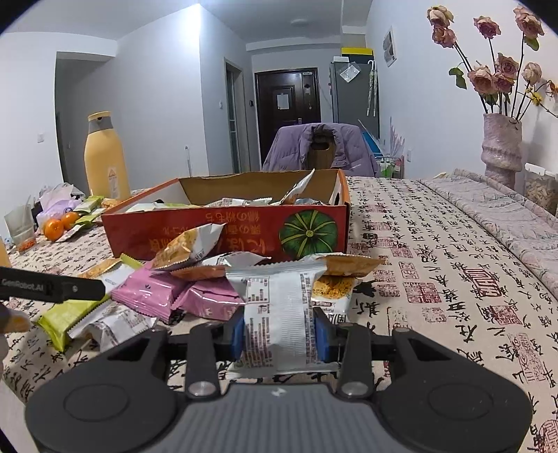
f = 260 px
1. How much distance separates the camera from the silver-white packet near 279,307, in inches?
5 in
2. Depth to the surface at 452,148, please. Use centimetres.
99 cm
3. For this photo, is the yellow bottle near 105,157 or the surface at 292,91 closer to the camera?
the yellow bottle near 105,157
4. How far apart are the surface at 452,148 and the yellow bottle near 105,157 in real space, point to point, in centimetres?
144 cm
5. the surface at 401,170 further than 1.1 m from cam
yes
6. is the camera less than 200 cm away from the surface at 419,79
yes
